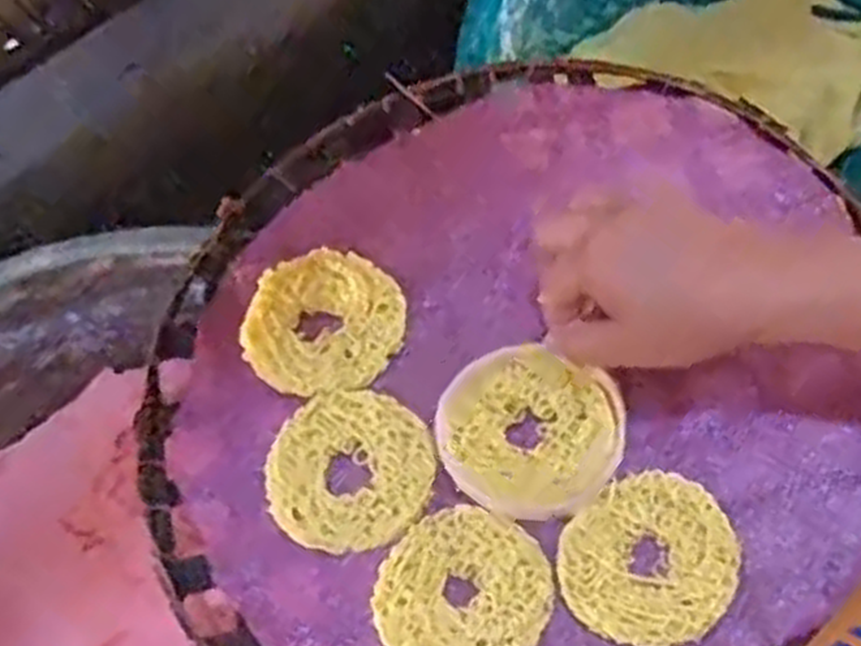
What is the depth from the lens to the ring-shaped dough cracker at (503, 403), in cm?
46.8
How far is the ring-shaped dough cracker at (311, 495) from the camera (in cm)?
47.1
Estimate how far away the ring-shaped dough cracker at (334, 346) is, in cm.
49.7
